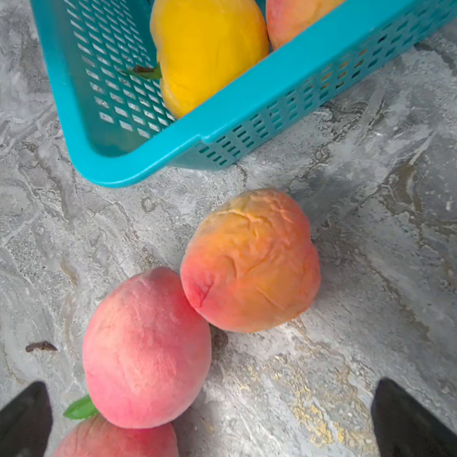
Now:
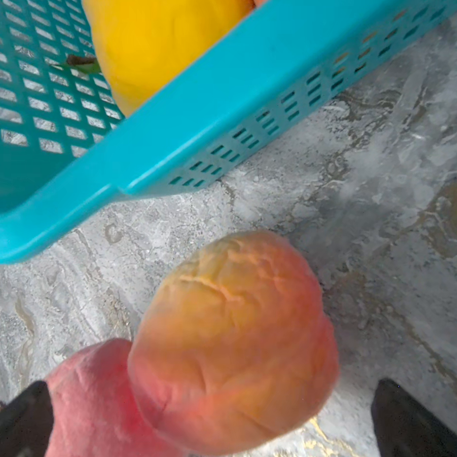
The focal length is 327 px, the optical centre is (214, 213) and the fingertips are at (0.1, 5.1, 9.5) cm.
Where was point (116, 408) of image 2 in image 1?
[169, 301]
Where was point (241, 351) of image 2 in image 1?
[260, 251]
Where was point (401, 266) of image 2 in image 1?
[365, 222]
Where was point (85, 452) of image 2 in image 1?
[151, 325]
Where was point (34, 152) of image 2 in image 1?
[118, 128]
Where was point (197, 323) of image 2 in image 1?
[232, 234]
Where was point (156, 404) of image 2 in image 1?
[203, 288]
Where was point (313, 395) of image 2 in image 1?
[303, 286]
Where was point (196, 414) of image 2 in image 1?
[229, 293]
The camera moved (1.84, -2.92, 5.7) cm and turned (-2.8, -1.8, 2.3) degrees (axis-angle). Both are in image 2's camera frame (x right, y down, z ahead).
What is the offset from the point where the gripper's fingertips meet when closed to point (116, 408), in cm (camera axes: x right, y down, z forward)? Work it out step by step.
Match in image 1: (169, 301)
Lens distortion: small
Without the rotation = (169, 301) rotated by (2.8, 1.8, -2.3) degrees = (183, 285)
Parallax in y = 285 - 408 = -123 px
Pixels from centre = 285 - 213 = 72 px
Depth = (focal length * move down - pixels from centre * move ahead) / parallax = (327 * (-2.92) - 72 * 5.7) / (-123) = (-954.84 - 410.4) / (-123) = -1365.24 / (-123) = 11.1 cm
Right of the camera ~ -3.3 cm
Down from the camera ~ 6.2 cm
From the fingertips = (right, down, depth) - fingertips = (-3.3, 6.2, 11.1) - (0.1, 5.1, 9.5) = (-3.4, 1.1, 1.6) cm
Would the fingertips close on that exact spot? maybe
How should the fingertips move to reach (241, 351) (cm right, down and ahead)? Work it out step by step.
Match in image 1: (260, 251)
Lens distortion: small
Without the rotation = (260, 251) rotated by (2.8, 1.8, -2.3) degrees = (271, 233)
Parallax in y = 233 - 351 = -118 px
Pixels from centre = 233 - 213 = 20 px
Depth = (focal length * move down - pixels from centre * move ahead) / parallax = (327 * (-2.92) - 20 * 5.7) / (-118) = (-954.84 - 114) / (-118) = -1068.84 / (-118) = 9.1 cm
Right of the camera ~ 0.7 cm
Down from the camera ~ 3.6 cm
From the fingertips = (right, down, depth) - fingertips = (0.7, 3.6, 9.1) - (0.1, 5.1, 9.5) = (0.6, -1.5, -0.4) cm
Would the fingertips close on that exact spot? maybe
